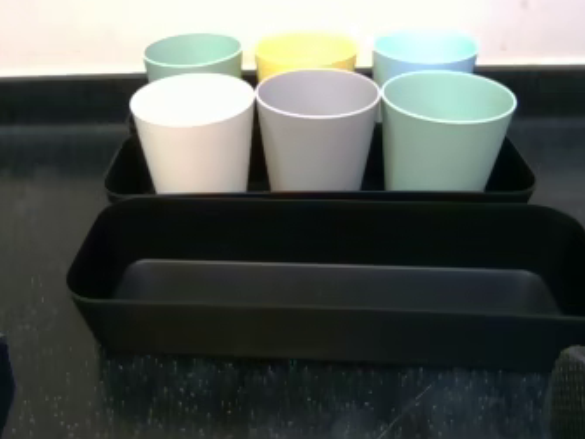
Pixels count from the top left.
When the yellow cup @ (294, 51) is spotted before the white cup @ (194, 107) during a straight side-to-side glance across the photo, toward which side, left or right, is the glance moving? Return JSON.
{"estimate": "left"}
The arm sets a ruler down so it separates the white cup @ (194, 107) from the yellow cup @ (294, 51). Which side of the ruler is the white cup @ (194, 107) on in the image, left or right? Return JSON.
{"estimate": "left"}
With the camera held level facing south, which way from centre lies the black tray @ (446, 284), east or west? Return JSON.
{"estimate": "west"}
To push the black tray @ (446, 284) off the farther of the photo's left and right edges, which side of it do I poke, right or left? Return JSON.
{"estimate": "right"}
